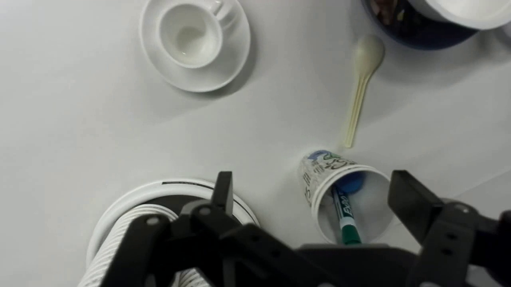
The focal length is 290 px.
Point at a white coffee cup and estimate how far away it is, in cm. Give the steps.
Pixel: (190, 26)
Opposite edges: (158, 34), (223, 34)
Size in the image = 223 − 158 = 65 px
Physical size ≈ 6.6 cm
Depth = focal length × physical size ÷ size in the image = 290 × 6.6 ÷ 65 = 29.4 cm
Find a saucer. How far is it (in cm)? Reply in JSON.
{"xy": [204, 79], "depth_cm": 33.7}
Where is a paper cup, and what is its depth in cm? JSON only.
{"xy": [325, 166], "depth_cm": 32.3}
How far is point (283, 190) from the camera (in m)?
0.399
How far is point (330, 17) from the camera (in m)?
0.351
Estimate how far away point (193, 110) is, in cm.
35.8
